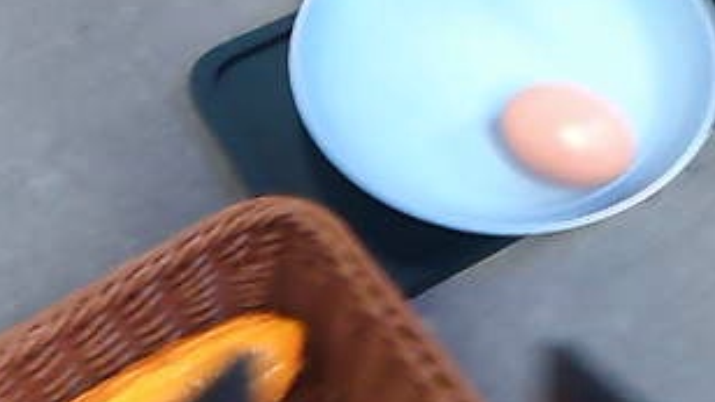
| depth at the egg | 18.4 inches |
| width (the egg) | 1.7 inches |
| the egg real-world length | 2.4 inches |
